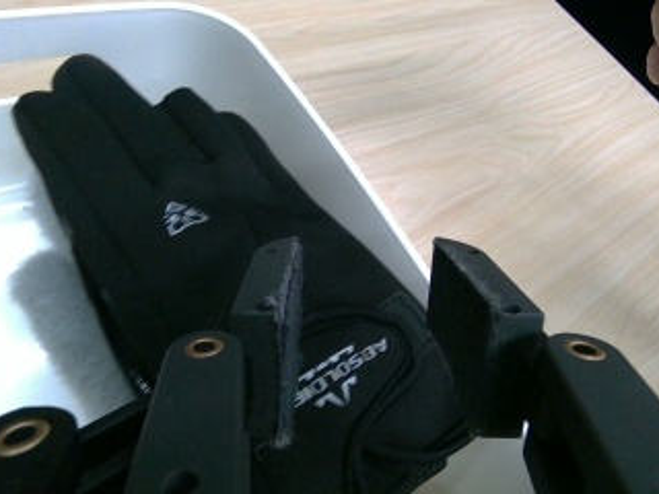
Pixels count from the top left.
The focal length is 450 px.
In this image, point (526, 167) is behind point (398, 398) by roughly 239 millimeters.
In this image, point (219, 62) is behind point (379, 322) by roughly 69 millimeters.
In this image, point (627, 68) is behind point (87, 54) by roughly 391 millimeters.
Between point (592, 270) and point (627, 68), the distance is 395 millimeters.
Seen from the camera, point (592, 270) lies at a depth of 354 millimeters.
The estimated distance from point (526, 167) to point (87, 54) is 340 millimeters.
